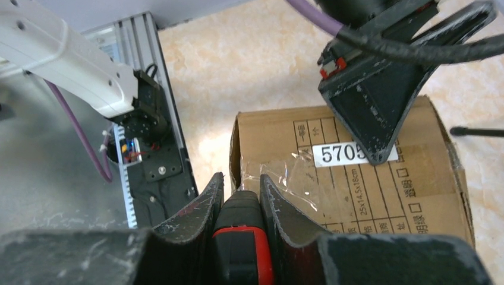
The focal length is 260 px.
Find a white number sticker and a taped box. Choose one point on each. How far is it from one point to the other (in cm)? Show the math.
White number sticker: at (333, 154), depth ~ 22.2 cm
Taped box: at (401, 196), depth ~ 20.4 cm
Gap in the image plane ~ 5.9 cm
Depth gap = 22.2 - 20.4 = 1.8 cm
Distance = sqrt(gap in the image plane**2 + depth gap**2) = sqrt(5.9**2 + 1.8**2) = 6.2 cm
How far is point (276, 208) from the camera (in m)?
0.093
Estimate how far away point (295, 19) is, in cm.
56.5
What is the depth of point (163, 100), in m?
0.523
